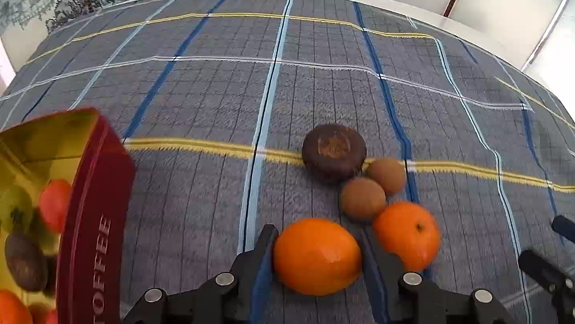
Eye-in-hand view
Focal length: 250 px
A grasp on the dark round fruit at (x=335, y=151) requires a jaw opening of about 36 millimetres.
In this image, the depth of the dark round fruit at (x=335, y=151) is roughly 139 millimetres.
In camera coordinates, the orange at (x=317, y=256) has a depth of 93 millimetres.
